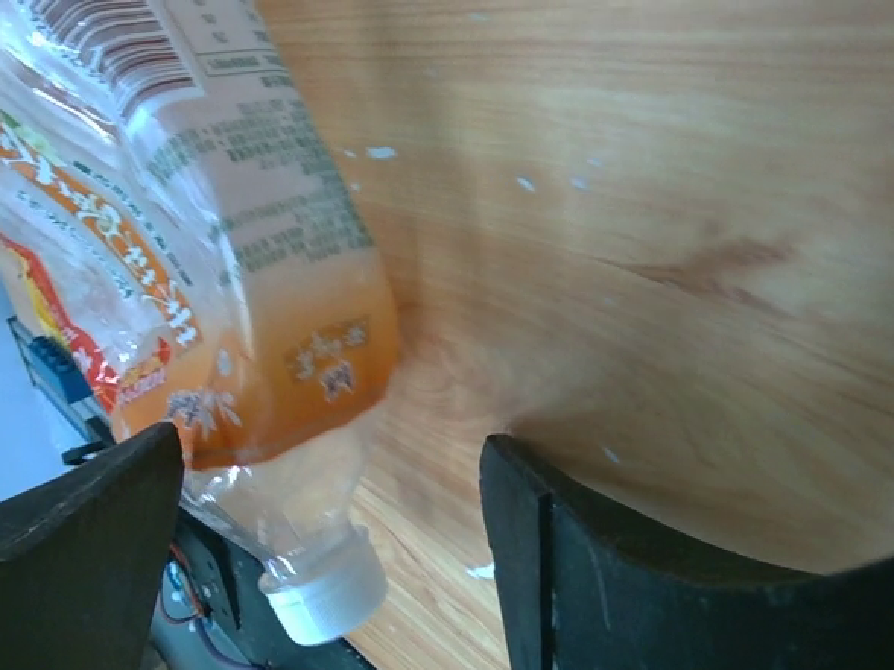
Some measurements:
> If the bottle at (104, 113) were slid right in the camera's view with the gripper held still, would the two get closer?
Options: yes | no
yes
> Nudge the white cap at (323, 603) a little rightward in the picture: are the bottle at (104, 113) and the white cap at (323, 603) then further apart or closer together?
Options: closer together | further apart
further apart
> Suppose the gripper picks items starting from the bottom of the frame and working up. Which of the white cap at (323, 603) or the bottle at (104, 113) does it pick first?
Options: the white cap | the bottle
the white cap
